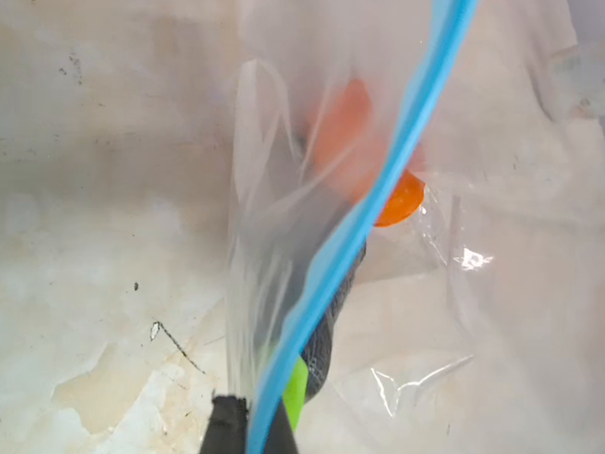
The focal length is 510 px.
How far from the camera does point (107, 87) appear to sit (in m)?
0.234

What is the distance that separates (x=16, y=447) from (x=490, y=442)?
0.306 meters

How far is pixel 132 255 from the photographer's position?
238 mm

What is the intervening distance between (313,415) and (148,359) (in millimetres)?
101

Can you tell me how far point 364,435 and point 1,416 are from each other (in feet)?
0.639

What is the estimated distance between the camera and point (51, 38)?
8.57 inches

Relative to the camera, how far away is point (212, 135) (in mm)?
270

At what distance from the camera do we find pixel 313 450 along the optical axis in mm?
295

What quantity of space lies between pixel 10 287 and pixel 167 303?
71mm

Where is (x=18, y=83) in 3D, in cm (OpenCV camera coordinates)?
(-12.7, -6.0, 20.8)

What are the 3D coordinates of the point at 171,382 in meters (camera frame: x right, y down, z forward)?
(-0.062, 0.065, 0.246)

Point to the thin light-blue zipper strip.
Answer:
(444,16)

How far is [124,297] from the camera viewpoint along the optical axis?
0.768 ft

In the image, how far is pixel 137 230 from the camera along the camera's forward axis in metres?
0.240

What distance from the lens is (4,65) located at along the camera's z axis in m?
0.204
